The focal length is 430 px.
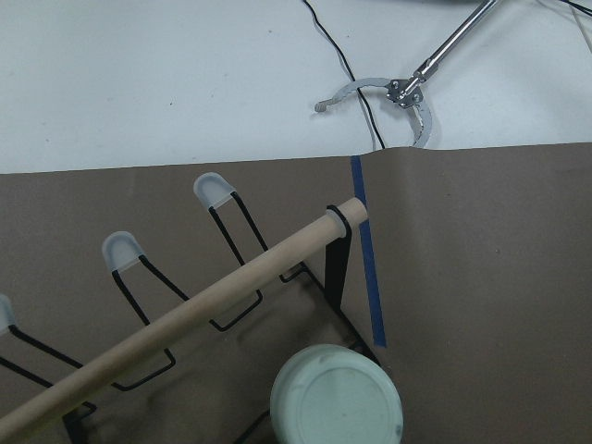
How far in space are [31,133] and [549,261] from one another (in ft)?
2.210

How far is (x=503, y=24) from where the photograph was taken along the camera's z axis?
2.248 feet

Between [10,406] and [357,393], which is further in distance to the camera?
[10,406]

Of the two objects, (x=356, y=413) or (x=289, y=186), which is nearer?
(x=356, y=413)

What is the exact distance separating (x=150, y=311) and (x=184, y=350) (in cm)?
4.9

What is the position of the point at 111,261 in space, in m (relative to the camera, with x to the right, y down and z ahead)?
(-0.104, 0.021, 0.241)

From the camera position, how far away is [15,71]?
2.195ft

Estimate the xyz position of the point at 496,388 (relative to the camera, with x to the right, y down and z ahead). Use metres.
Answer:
(0.164, 0.134, 0.352)

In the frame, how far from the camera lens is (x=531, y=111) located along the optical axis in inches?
24.04

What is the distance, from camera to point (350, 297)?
0.389m

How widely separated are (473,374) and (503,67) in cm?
49.0

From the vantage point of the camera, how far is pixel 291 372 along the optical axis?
0.742ft

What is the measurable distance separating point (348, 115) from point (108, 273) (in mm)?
386

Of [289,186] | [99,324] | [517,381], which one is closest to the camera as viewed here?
[517,381]

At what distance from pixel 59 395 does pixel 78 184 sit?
1.016 ft

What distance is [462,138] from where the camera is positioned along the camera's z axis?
59.4 centimetres

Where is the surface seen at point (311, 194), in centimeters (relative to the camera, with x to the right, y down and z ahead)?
(1.5, -3.0, 43.7)

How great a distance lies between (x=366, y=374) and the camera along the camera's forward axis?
21.3 cm

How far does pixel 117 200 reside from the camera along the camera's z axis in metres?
0.441

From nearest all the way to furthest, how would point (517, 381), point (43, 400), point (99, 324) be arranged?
point (43, 400), point (517, 381), point (99, 324)

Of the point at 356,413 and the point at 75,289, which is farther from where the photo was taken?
the point at 75,289

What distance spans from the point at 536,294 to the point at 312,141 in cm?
33.9

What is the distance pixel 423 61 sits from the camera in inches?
25.94
